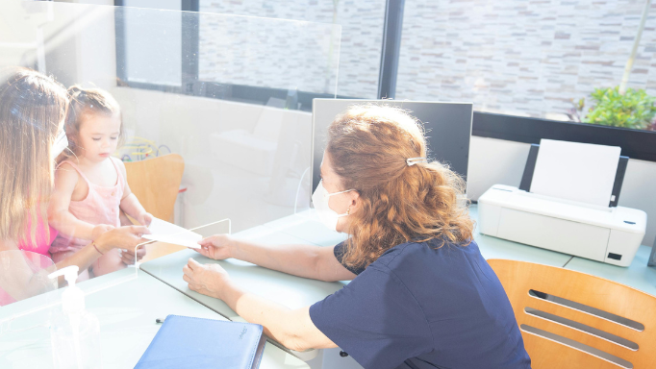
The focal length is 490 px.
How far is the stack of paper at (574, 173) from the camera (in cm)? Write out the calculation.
Edges: (534, 163), (615, 179)
Real size ≈ 27.4 cm
Size in pixels = √((615 − 534)² + (179 − 163)²) = 83 px
Distance = focal length × real size ÷ size in pixels = 490 × 27.4 ÷ 83 = 161.8 cm
